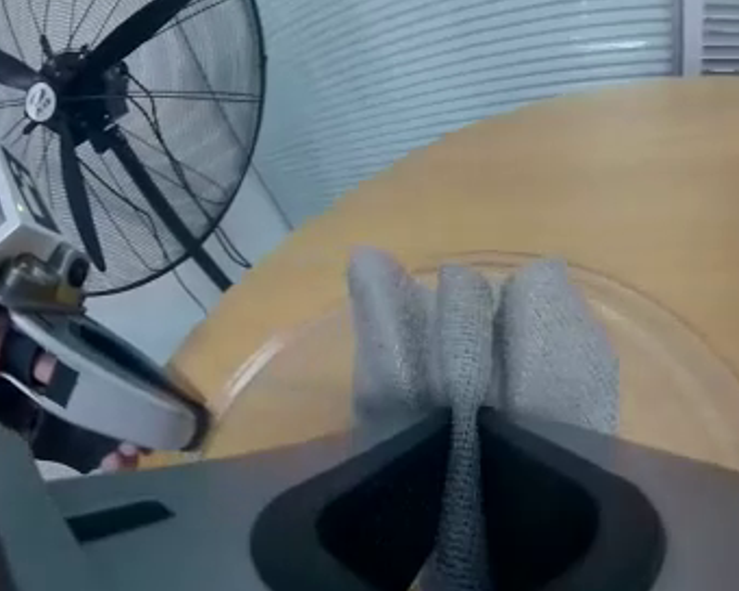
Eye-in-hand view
Q: what is distance of point (x=474, y=103) to the camera
A: about 530 mm
Q: Estimate the real-world distance between point (x=724, y=455) and the grey cloth @ (x=466, y=327). (Use 'absent' if it's out of view.)
A: about 100 mm
Q: Which of point (x=203, y=3) and point (x=546, y=246) is at the front, depth-wise?
A: point (x=546, y=246)
